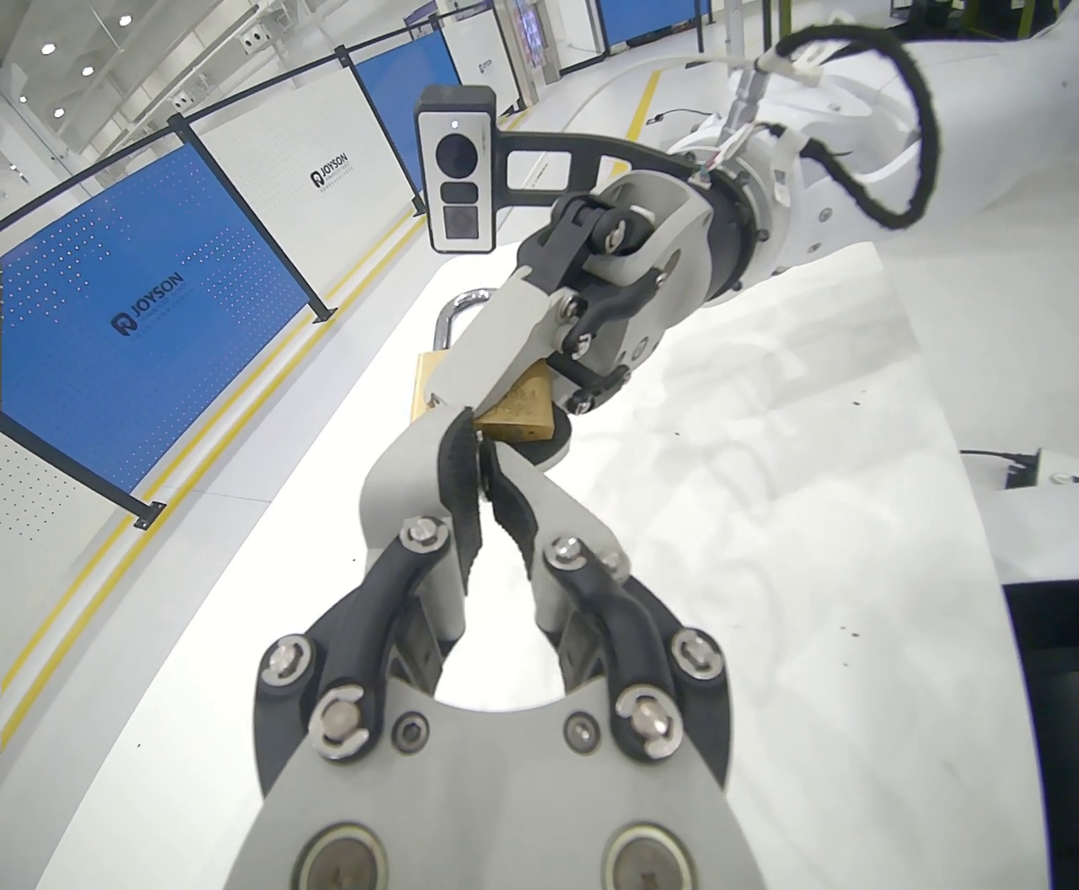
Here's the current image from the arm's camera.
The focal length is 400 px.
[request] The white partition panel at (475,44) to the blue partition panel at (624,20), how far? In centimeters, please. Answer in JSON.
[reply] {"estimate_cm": 173}
